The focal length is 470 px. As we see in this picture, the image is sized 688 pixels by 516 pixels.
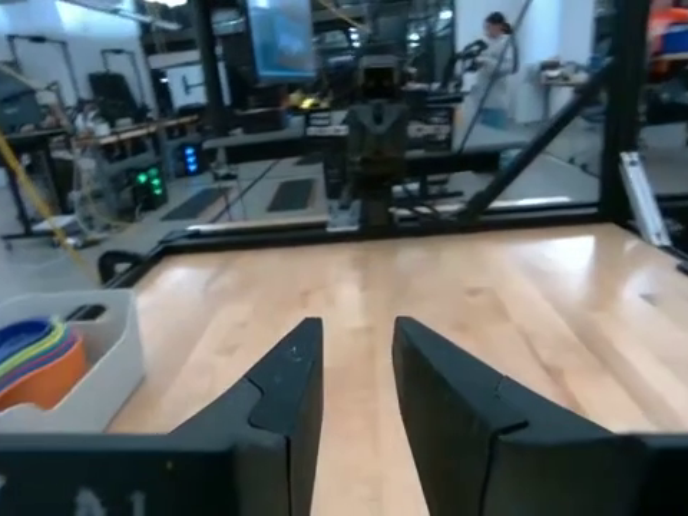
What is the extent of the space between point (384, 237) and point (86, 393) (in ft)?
1.688

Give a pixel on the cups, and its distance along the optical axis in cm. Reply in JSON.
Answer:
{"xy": [2, 376], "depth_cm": 33.3}

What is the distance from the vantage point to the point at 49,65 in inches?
177.51

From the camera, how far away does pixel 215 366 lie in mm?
453

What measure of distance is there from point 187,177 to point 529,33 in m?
3.726

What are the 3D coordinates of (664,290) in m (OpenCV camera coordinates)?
(0.343, 0.035, 0.512)

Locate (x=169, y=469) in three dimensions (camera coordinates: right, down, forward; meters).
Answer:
(-0.014, 0.016, 0.035)

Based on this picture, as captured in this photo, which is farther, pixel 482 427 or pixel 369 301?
pixel 369 301

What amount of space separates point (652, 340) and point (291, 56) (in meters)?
0.997

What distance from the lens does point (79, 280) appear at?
3.006 metres

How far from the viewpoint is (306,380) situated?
73 millimetres

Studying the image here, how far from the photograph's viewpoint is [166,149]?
4777 millimetres

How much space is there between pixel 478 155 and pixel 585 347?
597mm

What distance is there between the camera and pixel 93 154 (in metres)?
4.136

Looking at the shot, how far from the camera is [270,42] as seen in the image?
106.2cm

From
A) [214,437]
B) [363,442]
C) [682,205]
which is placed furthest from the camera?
[682,205]

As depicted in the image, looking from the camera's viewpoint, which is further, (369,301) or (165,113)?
(165,113)

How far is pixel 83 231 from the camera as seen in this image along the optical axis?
3916 mm
